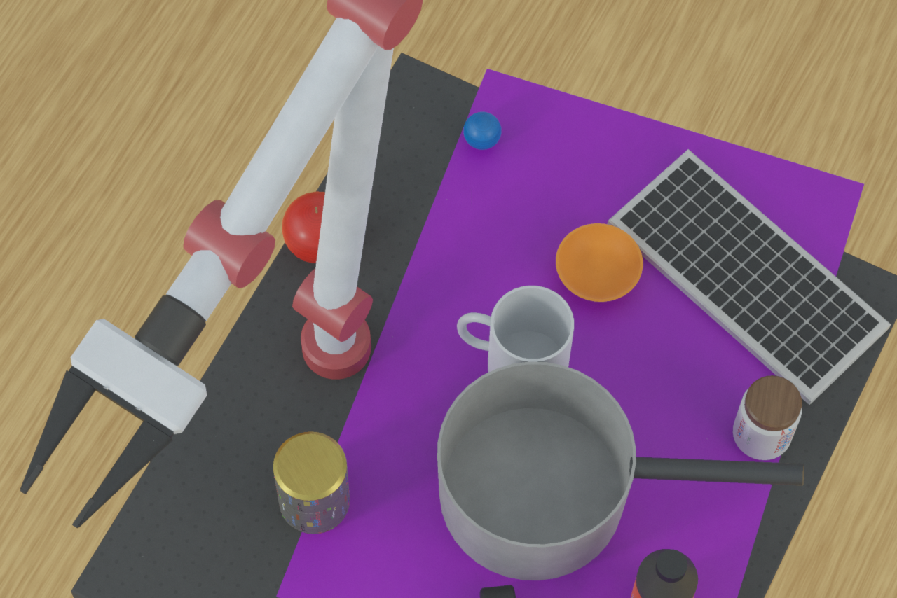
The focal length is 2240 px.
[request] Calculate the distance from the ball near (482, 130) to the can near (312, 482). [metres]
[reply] 0.48 m.
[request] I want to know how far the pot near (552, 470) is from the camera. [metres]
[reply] 2.36 m.
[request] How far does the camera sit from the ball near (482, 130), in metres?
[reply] 2.49 m.
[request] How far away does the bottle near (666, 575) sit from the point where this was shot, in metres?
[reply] 2.17 m.
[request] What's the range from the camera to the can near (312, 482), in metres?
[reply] 2.24 m.
